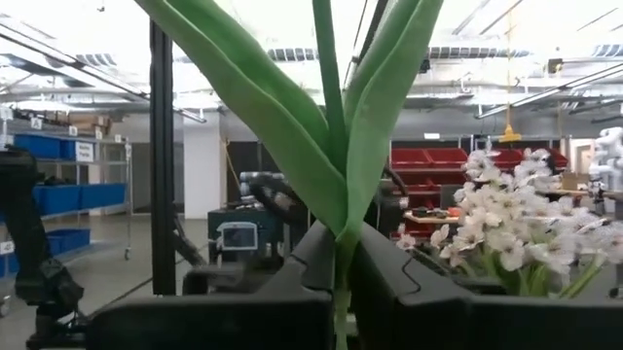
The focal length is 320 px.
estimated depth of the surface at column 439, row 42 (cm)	400
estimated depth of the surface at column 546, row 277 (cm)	33
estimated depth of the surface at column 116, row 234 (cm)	457
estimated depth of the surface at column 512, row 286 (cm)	35
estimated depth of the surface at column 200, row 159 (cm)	497
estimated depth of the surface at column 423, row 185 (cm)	411
